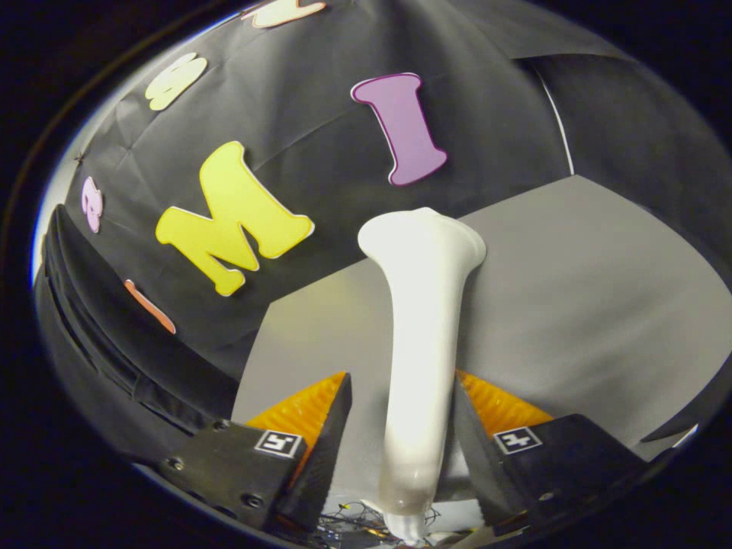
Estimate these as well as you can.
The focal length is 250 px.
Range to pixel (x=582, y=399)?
72mm.

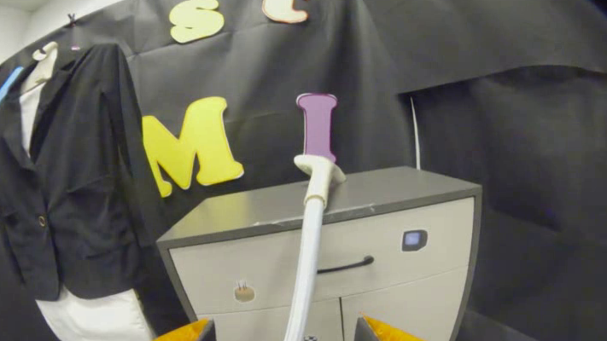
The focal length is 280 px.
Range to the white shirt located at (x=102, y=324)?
344mm.

